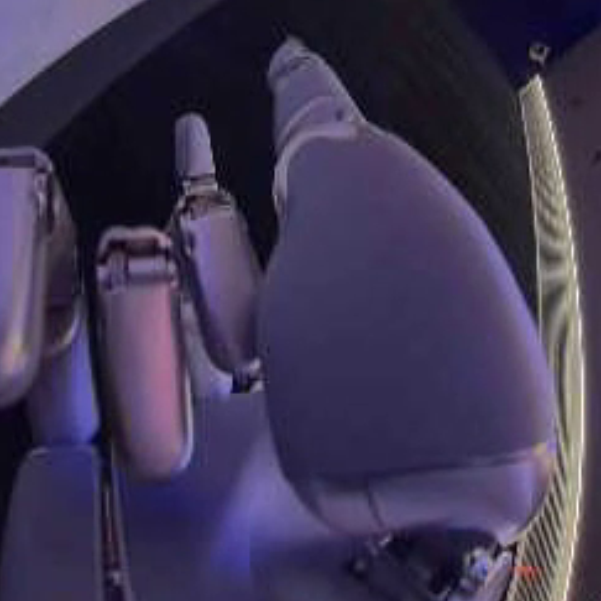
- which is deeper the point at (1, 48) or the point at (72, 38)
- the point at (72, 38)
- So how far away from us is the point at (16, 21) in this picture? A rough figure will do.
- 0.11 m
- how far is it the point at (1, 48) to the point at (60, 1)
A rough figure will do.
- 0.04 m
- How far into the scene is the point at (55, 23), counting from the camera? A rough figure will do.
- 0.14 m
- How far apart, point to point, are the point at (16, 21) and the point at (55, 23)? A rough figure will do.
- 0.04 m
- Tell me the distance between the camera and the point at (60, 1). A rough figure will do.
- 0.13 m
